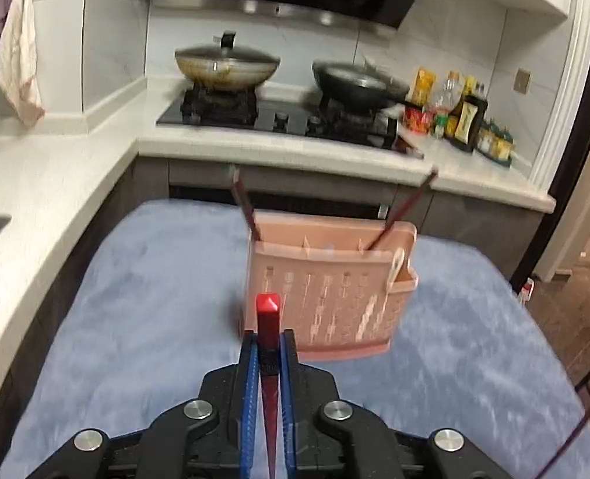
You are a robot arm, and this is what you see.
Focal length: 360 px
Tell me if the blue cloth at x=151, y=323 is nearer to the camera than 75cm. Answer yes or no.
yes
Tell me if the spot at pixel x=172, y=91 is nearer to the camera than 93cm. Answer yes or no.
no
Tell me if the pink perforated holder at x=326, y=303 is nearer to the camera than 20cm. Answer yes or no.
no
Tell me if the hob at x=267, y=117 is nearer to the camera than 200cm. Answer yes or no.
yes
Tell me if the spot at pixel x=174, y=329 is nearer to the camera than 23cm. Answer yes or no.
no
Tell me if the spot at pixel x=37, y=447 is nearer to the camera than 10cm. Answer yes or no.
no
From the camera, how far is the spot at pixel x=132, y=65? Round it.
102cm
What's the distance from my viewpoint to the spot at pixel x=485, y=140? Round it.
126cm
